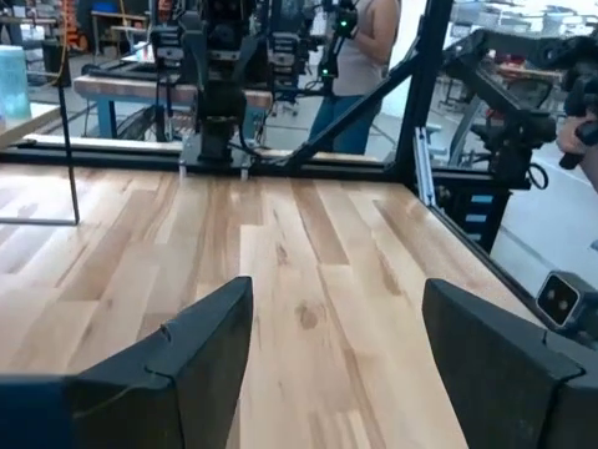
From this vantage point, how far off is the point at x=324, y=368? Somewhere near 334mm.
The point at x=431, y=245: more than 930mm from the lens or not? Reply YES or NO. NO
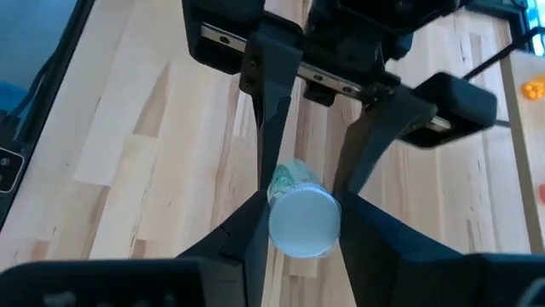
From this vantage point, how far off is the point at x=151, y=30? Somewhere near 397mm.
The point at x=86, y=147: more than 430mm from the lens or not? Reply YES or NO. NO
